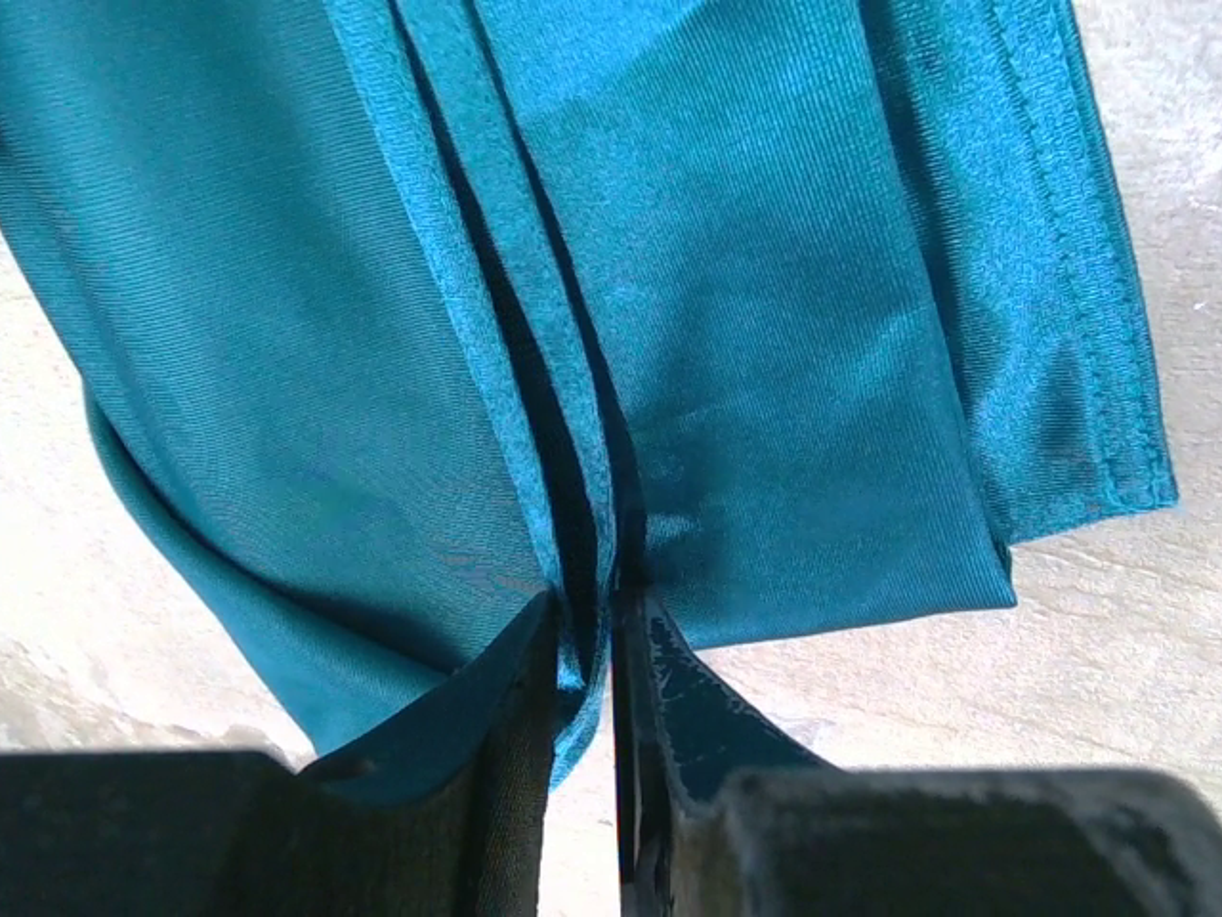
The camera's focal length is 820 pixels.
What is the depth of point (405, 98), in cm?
10.8
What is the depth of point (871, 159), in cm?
10.2
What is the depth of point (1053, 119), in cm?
9.5
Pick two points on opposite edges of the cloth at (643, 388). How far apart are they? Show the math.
Physical size ≈ 17.8 cm
Endpoints: (86, 388), (1154, 388)
Size in pixels = 1154 − 86 = 1068 px
